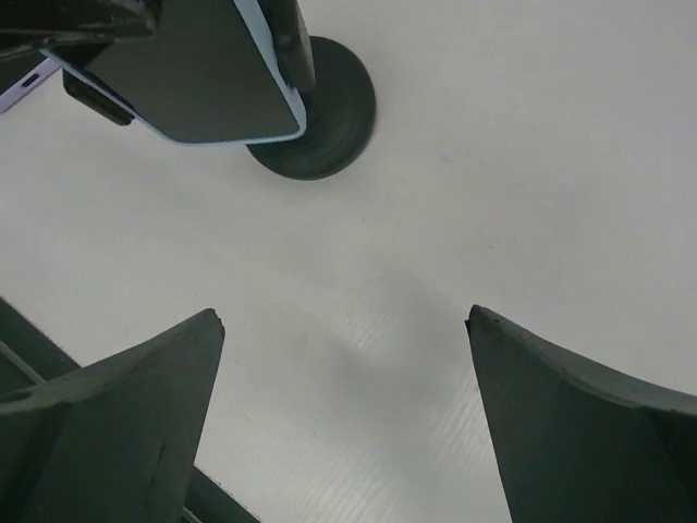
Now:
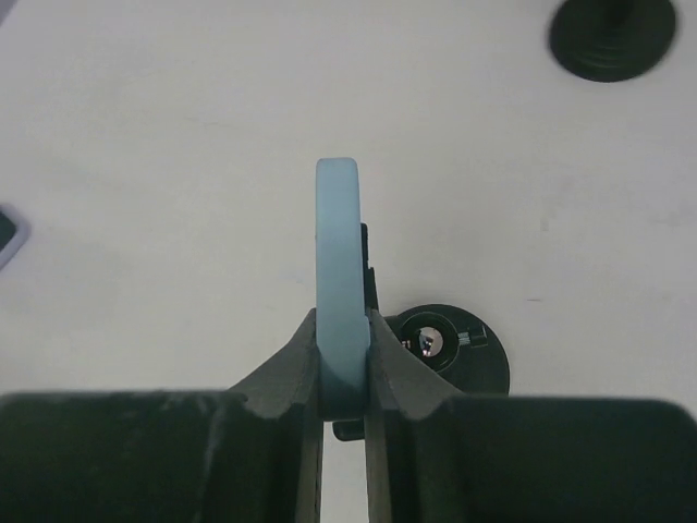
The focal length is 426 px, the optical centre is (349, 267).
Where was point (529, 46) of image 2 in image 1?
out of view
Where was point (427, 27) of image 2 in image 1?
out of view
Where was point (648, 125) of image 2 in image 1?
out of view
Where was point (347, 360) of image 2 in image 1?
moved
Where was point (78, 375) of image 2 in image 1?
[140, 209]
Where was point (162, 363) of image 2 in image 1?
[246, 216]
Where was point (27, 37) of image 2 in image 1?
out of view
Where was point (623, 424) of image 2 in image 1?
on the gripper
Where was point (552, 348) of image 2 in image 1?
out of view
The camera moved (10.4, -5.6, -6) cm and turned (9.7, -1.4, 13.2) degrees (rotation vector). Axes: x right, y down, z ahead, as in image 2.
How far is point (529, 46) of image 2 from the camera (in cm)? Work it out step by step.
Match in image 1: out of view, so can't triangulate
Estimated depth ≈ 42.2 cm
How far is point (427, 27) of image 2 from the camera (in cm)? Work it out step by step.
Match in image 1: out of view, so can't triangulate
Estimated depth ≈ 45.9 cm
